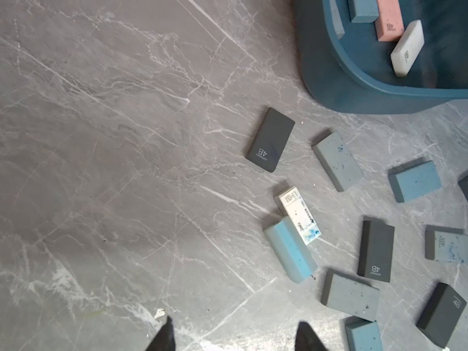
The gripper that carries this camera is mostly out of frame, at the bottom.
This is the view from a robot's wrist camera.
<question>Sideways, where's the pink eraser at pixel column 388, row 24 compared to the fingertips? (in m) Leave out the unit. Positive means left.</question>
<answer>-0.144</answer>
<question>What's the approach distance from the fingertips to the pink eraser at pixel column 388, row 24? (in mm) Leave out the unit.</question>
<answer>229</answer>
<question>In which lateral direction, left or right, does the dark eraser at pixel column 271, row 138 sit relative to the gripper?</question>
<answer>right</answer>
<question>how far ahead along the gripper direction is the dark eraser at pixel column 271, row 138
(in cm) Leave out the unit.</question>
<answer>14.9</answer>
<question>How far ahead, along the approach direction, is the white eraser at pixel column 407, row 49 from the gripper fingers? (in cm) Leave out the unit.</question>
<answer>21.1</answer>
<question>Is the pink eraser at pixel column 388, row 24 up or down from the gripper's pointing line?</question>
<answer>up</answer>
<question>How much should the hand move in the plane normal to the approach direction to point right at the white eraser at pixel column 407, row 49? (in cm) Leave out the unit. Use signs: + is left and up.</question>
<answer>[-15.7, 8.0]</answer>
